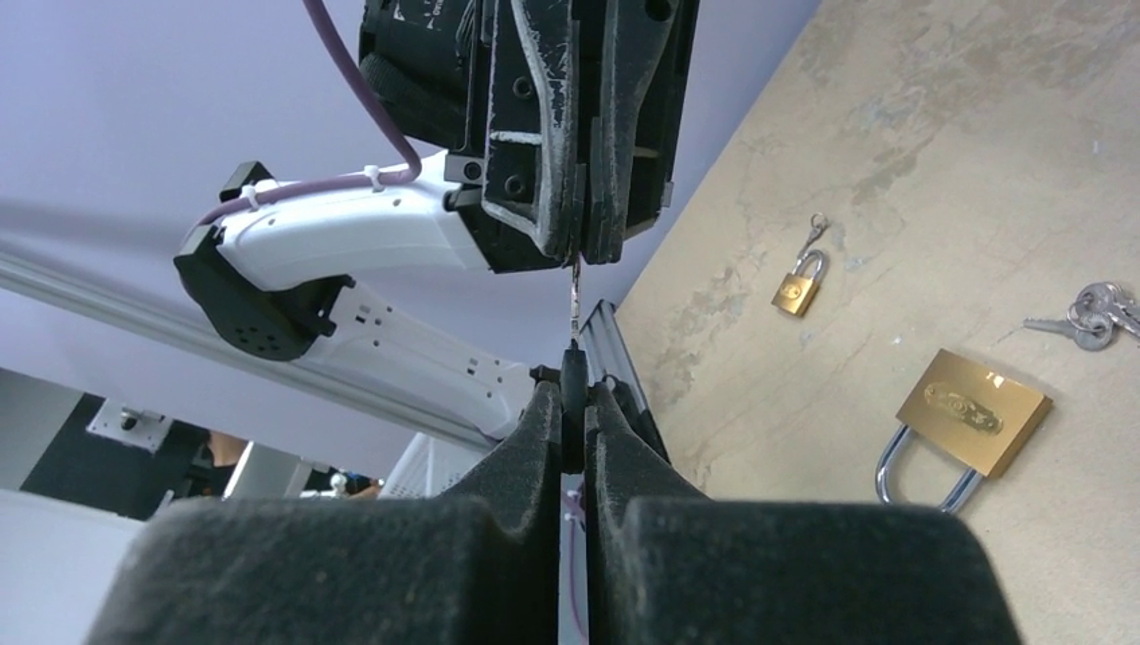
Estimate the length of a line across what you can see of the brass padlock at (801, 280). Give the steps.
Real size ≈ 6.0 cm
Edges: (786, 310), (819, 250)
Size in pixels = sqrt((819 - 786)^2 + (310 - 250)^2) = 68 px
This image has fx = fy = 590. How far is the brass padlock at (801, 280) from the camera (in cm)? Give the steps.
Distance from the camera = focal length * real size / size in pixels = 590 * 6.0 / 68 = 52.1 cm
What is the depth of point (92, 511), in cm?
110.4
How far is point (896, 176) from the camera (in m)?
0.454
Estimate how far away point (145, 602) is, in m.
0.031
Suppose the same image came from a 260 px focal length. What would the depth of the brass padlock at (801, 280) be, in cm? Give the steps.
Distance from the camera = focal length * real size / size in pixels = 260 * 6.0 / 68 = 22.9 cm
